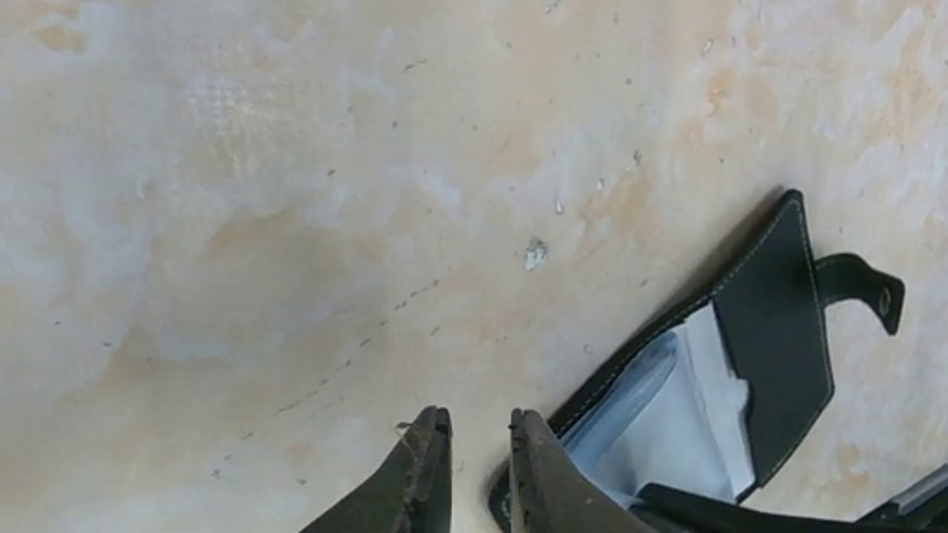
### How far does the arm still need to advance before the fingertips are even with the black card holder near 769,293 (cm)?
roughly 11.0 cm

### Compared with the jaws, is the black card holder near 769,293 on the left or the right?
right

